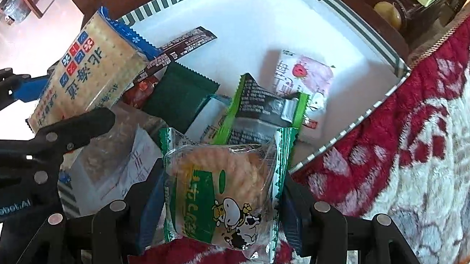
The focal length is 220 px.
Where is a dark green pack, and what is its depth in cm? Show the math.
Location: (182, 93)
Edges: (163, 120), (196, 72)
Size in the image = sqrt((196 - 163)^2 + (120 - 72)^2) = 58 px
Real size: about 4.9 cm
Distance = focal length * real size / size in the image = 220 * 4.9 / 58 = 18.6 cm
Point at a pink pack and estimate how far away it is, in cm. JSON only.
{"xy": [304, 78], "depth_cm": 17.5}
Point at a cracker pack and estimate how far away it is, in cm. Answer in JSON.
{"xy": [92, 71], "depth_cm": 12.3}
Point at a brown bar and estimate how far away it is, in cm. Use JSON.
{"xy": [182, 50], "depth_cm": 20.4}
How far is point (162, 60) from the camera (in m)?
0.193
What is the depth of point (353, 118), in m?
0.169
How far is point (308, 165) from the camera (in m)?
0.181
